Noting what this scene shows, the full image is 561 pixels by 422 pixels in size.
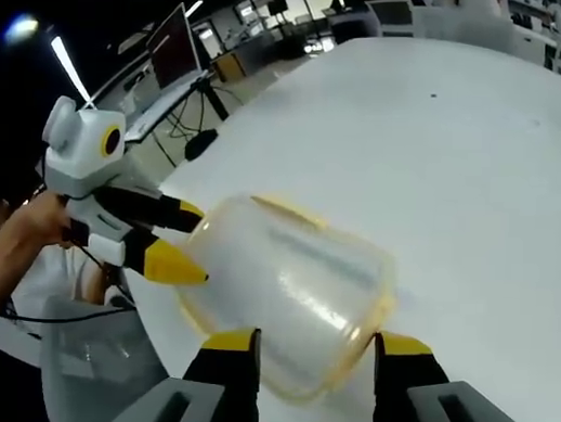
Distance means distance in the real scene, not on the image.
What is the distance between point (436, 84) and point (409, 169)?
284 mm

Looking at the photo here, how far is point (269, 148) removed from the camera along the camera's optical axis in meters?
0.388

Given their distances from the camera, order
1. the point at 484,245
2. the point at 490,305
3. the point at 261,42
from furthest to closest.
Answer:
1. the point at 261,42
2. the point at 484,245
3. the point at 490,305

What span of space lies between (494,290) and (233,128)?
1.871ft

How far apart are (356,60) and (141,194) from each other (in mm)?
670

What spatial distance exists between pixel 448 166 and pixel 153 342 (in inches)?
17.63

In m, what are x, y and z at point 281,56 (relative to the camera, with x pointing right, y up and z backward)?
(-0.114, 3.464, -4.326)

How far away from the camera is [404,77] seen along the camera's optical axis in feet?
1.271

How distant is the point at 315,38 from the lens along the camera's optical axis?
151.84 inches

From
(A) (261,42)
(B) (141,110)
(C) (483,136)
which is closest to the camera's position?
(C) (483,136)

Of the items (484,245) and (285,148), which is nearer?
(484,245)

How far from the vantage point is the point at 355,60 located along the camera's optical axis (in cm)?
56.2

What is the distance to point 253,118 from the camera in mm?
512

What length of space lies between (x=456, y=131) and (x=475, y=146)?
0.040 meters

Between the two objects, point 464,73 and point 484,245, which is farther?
point 464,73

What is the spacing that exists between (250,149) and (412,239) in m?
0.322

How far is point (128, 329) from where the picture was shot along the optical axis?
272mm

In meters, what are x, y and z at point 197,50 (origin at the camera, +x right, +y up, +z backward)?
(-0.238, 0.433, -0.479)

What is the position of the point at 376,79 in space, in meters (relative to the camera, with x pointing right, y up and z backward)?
(0.200, 0.299, -0.419)

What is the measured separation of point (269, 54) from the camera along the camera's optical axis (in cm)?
417.7

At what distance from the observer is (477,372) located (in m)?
0.090

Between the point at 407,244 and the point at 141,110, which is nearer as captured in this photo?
the point at 407,244

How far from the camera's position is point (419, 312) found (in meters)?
0.145
